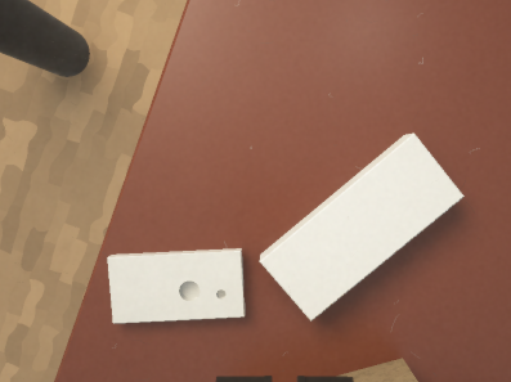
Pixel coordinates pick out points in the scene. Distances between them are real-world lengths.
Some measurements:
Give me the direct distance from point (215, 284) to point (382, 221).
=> about 4 inches
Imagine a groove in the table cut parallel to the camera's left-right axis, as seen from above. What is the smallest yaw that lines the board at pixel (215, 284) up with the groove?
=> about 3°
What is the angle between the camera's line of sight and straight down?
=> about 4°
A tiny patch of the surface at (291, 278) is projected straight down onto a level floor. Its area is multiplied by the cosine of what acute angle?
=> about 0°
